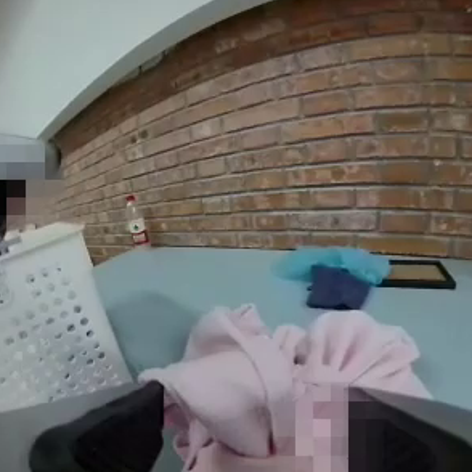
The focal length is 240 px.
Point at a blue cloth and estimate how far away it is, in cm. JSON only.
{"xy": [339, 289], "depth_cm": 41.1}
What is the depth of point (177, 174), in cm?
80.8
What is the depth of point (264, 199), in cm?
69.5
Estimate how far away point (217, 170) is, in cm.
72.8
